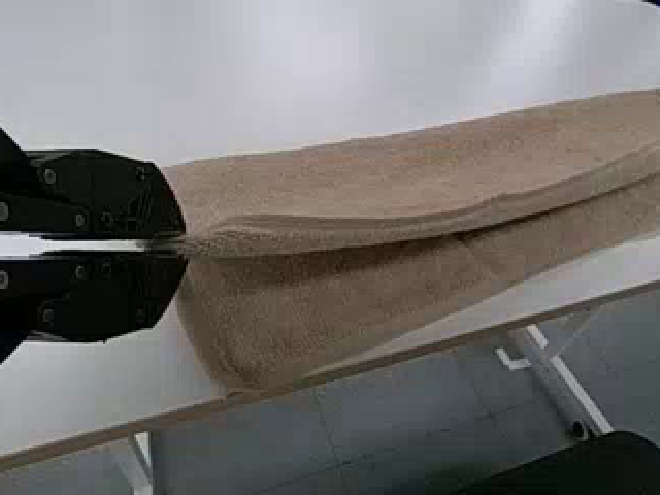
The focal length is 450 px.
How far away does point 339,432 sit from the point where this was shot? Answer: 100.2 cm
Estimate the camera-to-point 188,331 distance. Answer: 24.4 cm
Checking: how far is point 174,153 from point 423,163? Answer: 20.1 cm
